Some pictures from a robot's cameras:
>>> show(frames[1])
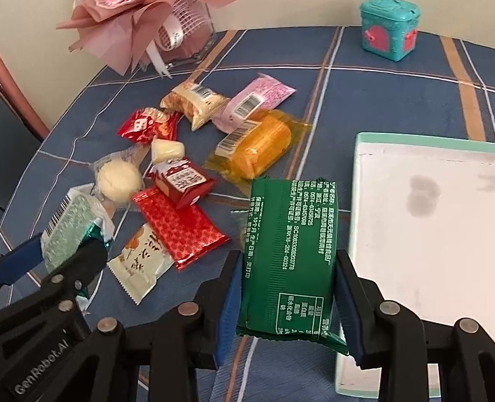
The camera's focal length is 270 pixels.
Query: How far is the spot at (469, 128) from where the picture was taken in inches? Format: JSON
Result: {"value_in": 9.4}
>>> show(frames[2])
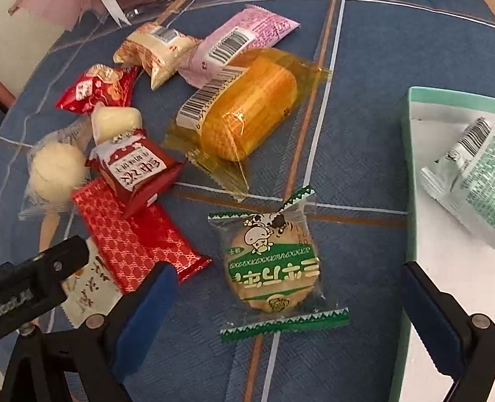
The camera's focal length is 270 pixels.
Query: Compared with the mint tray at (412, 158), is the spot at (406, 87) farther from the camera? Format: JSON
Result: {"value": true}
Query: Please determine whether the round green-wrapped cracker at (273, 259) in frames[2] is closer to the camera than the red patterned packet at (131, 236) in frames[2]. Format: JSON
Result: {"value": true}
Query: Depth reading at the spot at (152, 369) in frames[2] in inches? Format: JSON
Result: {"value_in": 5.9}
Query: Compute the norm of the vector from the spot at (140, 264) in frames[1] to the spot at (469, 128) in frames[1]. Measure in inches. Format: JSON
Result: {"value_in": 15.9}
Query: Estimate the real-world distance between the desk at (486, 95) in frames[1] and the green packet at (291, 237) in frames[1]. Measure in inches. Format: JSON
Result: {"value_in": 14.6}
